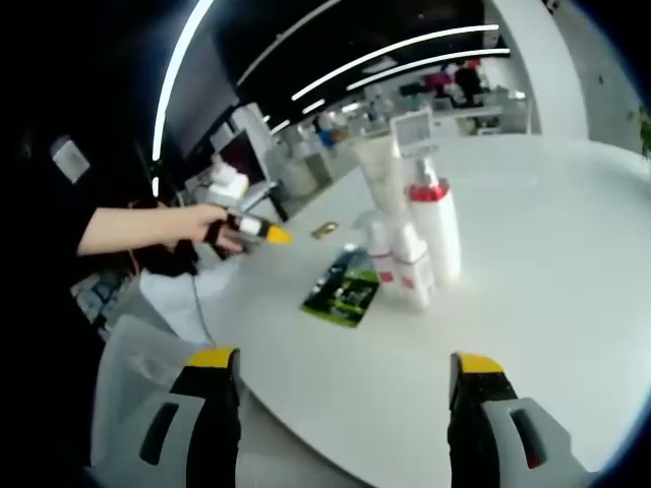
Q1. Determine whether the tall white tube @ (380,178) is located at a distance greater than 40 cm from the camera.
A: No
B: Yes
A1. A

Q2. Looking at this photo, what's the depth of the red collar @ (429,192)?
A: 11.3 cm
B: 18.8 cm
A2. B

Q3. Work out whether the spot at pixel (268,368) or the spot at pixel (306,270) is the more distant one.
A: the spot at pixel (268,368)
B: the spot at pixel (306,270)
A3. B

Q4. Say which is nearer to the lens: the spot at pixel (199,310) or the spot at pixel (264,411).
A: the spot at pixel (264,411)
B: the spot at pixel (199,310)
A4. A

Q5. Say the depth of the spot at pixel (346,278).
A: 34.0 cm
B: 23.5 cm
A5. A

